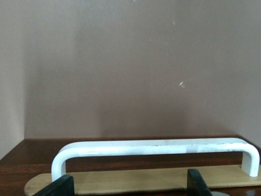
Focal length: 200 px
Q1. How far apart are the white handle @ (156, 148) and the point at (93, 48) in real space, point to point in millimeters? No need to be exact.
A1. 184

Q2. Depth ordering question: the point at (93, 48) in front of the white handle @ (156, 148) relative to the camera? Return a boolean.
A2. False

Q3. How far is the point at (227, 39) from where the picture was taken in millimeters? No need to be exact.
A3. 288

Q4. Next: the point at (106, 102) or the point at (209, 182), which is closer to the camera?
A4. point at (209, 182)

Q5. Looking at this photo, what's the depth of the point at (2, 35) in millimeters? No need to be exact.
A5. 269

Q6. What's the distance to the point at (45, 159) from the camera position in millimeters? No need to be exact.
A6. 267

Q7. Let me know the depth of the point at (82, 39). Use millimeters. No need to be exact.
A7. 275

